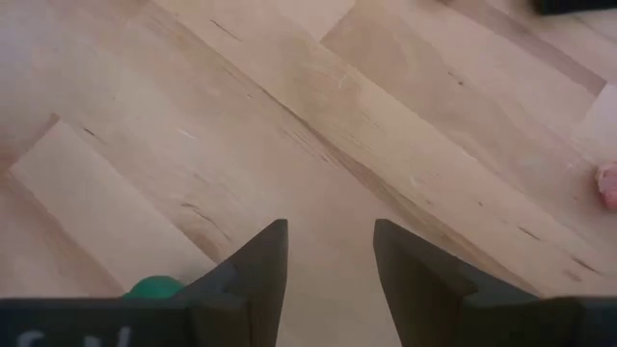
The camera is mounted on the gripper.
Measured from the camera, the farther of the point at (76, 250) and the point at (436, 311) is the point at (76, 250).
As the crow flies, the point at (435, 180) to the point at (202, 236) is 13.4 cm.
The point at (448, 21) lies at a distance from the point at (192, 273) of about 21.8 cm.
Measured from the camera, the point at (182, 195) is 17.6 cm away.
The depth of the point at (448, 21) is 19.9 cm.
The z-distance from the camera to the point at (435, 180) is 17.7 cm.
